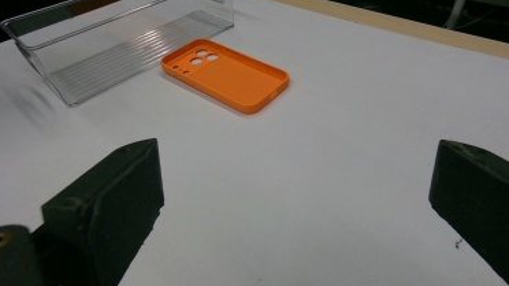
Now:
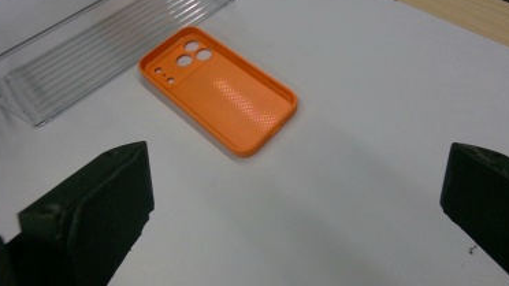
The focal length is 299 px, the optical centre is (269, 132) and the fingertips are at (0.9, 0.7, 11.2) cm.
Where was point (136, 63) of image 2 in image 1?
[155, 65]
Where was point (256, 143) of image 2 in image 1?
[259, 101]
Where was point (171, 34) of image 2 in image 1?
[186, 43]
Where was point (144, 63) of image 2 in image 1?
[165, 61]
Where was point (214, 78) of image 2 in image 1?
[221, 69]
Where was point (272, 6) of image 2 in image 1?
[263, 29]
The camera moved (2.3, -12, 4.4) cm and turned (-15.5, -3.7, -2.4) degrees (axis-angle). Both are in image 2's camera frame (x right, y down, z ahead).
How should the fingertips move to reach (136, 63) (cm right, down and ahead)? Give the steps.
Match in image 1: (155, 65)
Lens distortion: small
With the camera's turn undone = (155, 65) rotated by (15.5, 3.7, 2.4) degrees = (171, -30)
Shift in y = -30 - 63 = -93 px
Pixels from centre = -30 - 132 = -162 px
Depth = (focal length * move down - pixels from centre * move ahead) / shift = (299 * (-12) - (-162) * 4.4) / (-93) = (-3588 - (-712.8)) / (-93) = -2875.2 / (-93) = 30.9 cm
Right of the camera = (x - centre x) * depth / focal length = (136 - 269) * 30.9 / 299 = -13.7 cm
Down from the camera = (y - centre y) * depth / focal length = (63 - 132) * 30.9 / 299 = -7.1 cm
From the fingertips = (right, down, depth) - fingertips = (-13.7, -7.1, 30.9) - (0.9, 0.7, 11.2) = (-14.6, -7.8, 19.7) cm
Would the fingertips close on that exact spot? no
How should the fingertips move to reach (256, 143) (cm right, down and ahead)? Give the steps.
Match in image 1: (259, 101)
Lens distortion: small
With the camera's turn undone = (259, 101) rotated by (15.5, 3.7, 2.4) degrees = (282, 15)
Shift in y = 15 - 143 = -128 px
Pixels from centre = 15 - 132 = -117 px
Depth = (focal length * move down - pixels from centre * move ahead) / shift = (299 * (-12) - (-117) * 4.4) / (-128) = (-3588 - (-514.8)) / (-128) = -3073.2 / (-128) = 24.0 cm
Right of the camera = (x - centre x) * depth / focal length = (256 - 269) * 24.0 / 299 = -1.0 cm
Down from the camera = (y - centre y) * depth / focal length = (143 - 132) * 24.0 / 299 = 0.9 cm
From the fingertips = (right, down, depth) - fingertips = (-1.0, 0.9, 24.0) - (0.9, 0.7, 11.2) = (-1.9, 0.2, 12.8) cm
Would the fingertips close on that exact spot? no
